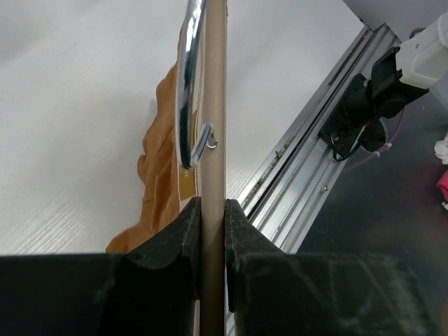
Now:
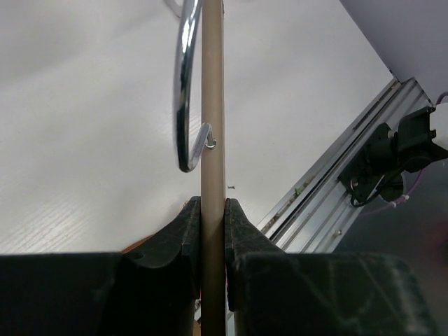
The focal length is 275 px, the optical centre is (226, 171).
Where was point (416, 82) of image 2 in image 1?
[388, 28]
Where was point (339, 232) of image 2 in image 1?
[325, 188]
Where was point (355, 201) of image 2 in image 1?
[338, 155]
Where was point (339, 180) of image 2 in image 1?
[319, 137]
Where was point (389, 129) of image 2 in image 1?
[365, 79]
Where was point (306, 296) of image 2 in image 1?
on the gripper
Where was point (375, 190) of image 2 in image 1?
[357, 141]
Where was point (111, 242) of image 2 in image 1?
[95, 229]
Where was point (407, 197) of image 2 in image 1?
[389, 144]
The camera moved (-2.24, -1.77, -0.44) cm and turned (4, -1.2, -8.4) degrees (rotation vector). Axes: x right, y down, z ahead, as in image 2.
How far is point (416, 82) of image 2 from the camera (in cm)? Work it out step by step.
Same point in image 1: (388, 28)
Lens distortion: small
Without the rotation = (388, 28) rotated by (-4, 1.2, 8.4) degrees = (408, 75)
Shift in x = 408 - 416 = -8 px, too small to triangulate
Depth by eye ≈ 68.4 cm
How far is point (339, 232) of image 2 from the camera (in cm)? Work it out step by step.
Same point in image 1: (325, 188)
Lens distortion: small
Without the rotation = (325, 188) rotated by (-4, 1.2, 8.4) degrees = (327, 223)
Shift in x = 327 - 339 = -12 px
Pixels from centre = 327 - 226 = 101 px
Depth = (focal length · move right - pixels from centre · move ahead) / shift = (275 · (-2.24) - 101 · (-0.44)) / (-12) = (-616 - (-44.44)) / (-12) = -571.56 / (-12) = 47.6 cm
